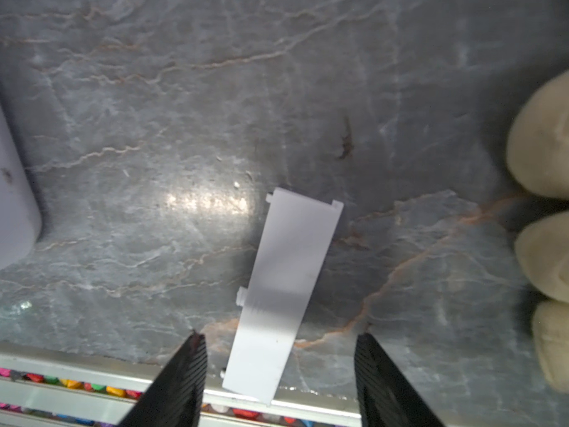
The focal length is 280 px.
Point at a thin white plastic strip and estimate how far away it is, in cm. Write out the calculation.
Pixel: (302, 219)
Endpoints: (249, 283), (307, 304)
Apparent size = √((307 − 249)² + (304 − 283)²) = 62 px
Actual size ≈ 2.4 cm
Distance from the camera = focal length × actual size / apparent size = 280 × 2.4 / 62 = 10.8 cm
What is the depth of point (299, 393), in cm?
12.9
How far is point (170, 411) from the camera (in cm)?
7.3
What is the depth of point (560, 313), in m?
0.087
